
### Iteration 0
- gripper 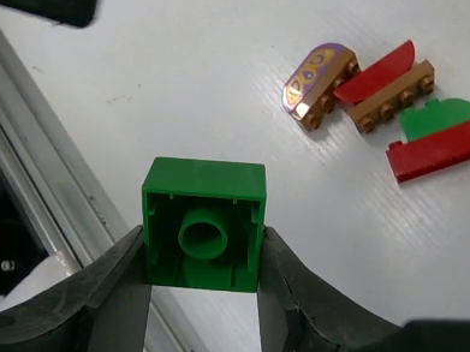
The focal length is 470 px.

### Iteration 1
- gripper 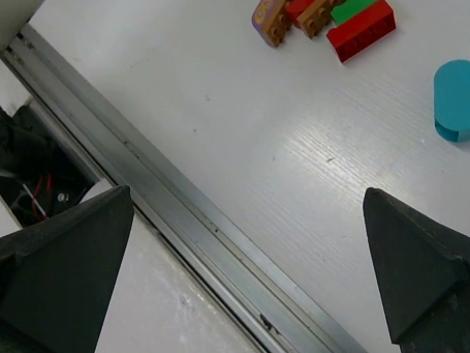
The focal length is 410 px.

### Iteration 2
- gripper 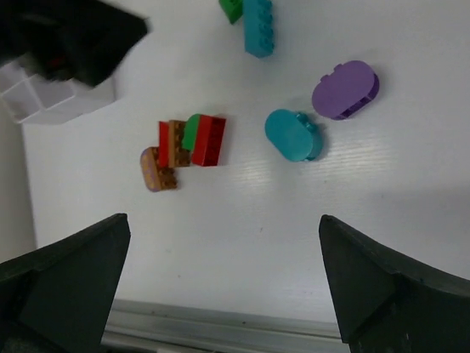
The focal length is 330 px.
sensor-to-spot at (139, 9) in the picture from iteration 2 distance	509mm
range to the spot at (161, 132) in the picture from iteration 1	483mm
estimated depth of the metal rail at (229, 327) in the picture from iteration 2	451mm
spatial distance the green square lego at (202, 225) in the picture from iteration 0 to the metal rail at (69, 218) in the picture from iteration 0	358mm
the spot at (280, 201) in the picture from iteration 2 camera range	395mm
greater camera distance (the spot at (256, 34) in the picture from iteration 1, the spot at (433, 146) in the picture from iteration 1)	The spot at (256, 34) in the picture from iteration 1
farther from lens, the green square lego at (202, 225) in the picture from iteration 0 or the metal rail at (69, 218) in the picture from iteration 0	The metal rail
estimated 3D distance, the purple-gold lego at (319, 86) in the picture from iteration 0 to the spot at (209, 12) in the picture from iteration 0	147mm
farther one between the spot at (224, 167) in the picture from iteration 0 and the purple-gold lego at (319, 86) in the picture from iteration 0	The purple-gold lego at (319, 86) in the picture from iteration 0
